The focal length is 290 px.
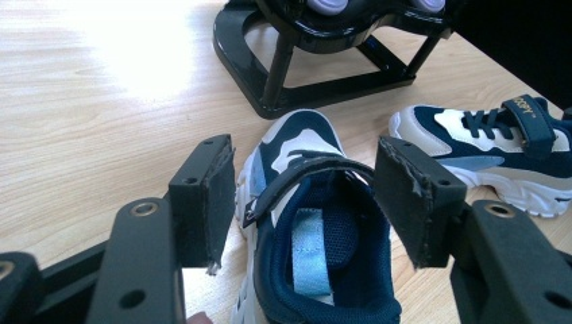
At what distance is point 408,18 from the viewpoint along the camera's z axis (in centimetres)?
30.9

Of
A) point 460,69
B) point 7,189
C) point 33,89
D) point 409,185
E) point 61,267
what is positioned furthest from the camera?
point 460,69

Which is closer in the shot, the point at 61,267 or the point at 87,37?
the point at 61,267

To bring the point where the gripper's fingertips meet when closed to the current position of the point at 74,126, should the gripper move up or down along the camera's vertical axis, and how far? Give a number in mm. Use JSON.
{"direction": "up", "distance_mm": 26}

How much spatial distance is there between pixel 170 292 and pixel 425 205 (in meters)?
0.067

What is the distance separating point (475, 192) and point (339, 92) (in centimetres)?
19.5

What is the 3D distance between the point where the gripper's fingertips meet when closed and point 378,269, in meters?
0.092

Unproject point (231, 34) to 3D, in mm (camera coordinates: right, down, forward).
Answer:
(-69, -162, 370)

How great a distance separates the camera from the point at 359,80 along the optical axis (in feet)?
1.269

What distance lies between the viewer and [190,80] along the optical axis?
31.8cm

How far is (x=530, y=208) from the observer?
1.075 feet

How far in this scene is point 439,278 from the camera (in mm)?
251

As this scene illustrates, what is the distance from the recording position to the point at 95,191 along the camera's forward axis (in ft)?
0.717

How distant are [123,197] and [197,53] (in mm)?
203

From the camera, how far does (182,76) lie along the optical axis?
0.318 m

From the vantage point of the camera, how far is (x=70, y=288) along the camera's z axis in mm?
63

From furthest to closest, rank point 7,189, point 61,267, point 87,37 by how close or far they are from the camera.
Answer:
point 87,37 > point 7,189 > point 61,267

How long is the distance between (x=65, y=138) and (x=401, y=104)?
380 mm

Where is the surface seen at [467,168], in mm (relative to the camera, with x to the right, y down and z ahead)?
(191, 6, 306)

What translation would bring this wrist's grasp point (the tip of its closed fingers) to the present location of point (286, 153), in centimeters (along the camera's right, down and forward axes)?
(-0.4, -0.2, 11.4)

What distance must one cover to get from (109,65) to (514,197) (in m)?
0.461

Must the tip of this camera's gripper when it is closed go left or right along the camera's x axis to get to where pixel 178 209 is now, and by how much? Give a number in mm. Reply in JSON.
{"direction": "left", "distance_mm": 33}

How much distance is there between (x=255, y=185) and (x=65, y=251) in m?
0.131

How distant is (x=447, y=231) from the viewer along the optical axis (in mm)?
81

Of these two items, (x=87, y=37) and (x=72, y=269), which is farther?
(x=87, y=37)

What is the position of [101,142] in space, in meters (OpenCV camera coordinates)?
(-0.155, -0.017, 0.244)

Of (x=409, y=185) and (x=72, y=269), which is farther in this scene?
(x=409, y=185)
